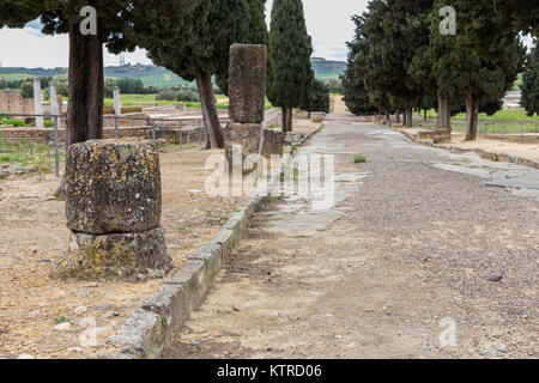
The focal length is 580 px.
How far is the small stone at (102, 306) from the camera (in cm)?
402.5
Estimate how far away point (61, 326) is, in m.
3.598
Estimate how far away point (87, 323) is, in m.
3.711
